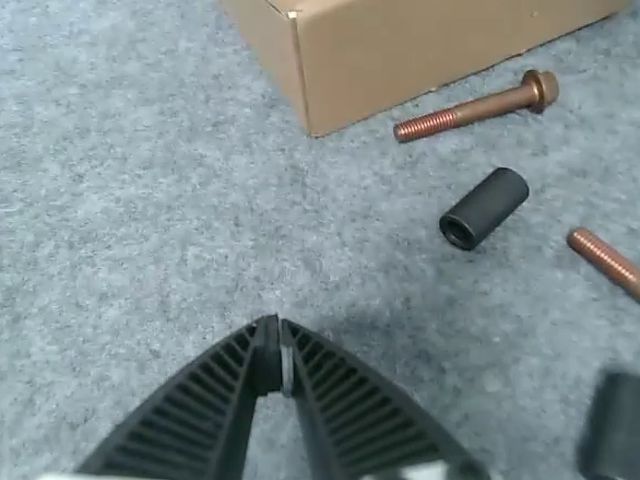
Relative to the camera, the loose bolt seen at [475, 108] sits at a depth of 9.0 in.
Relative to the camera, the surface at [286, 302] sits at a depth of 7.7 in.
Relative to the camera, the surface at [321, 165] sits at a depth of 9.0 in.
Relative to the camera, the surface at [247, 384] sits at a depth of 4.2 in.
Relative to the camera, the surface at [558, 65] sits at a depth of 9.9 in.
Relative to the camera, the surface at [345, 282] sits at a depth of 7.8 in.
